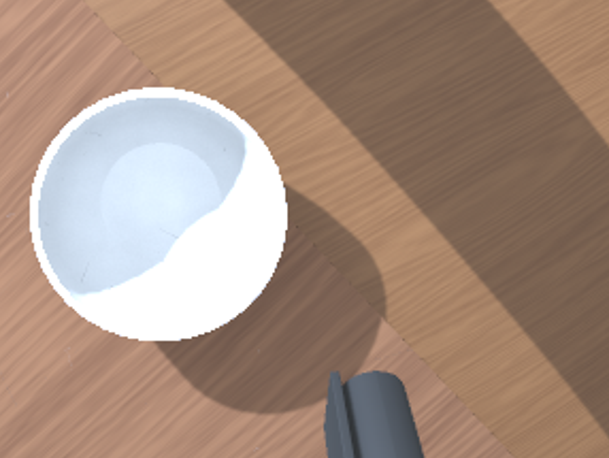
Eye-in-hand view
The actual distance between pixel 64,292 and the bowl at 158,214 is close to 2.1 in.
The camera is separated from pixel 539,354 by 12.9 in.
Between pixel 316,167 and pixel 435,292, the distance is 3.2 in.
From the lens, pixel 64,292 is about 9.5 in away.
